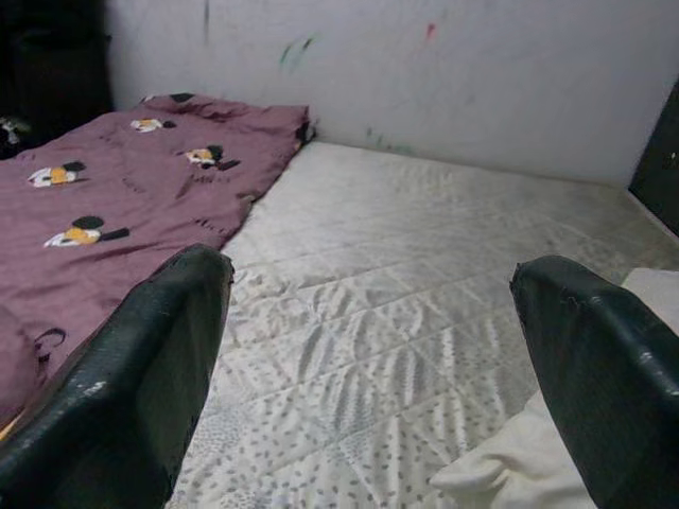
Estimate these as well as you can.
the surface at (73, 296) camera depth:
651 millimeters
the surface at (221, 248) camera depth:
852 millimeters
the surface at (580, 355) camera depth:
75 millimeters
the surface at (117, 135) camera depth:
1291 millimeters
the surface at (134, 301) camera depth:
69 millimeters
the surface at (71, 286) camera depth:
673 millimeters
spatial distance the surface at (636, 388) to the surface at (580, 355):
13 millimeters
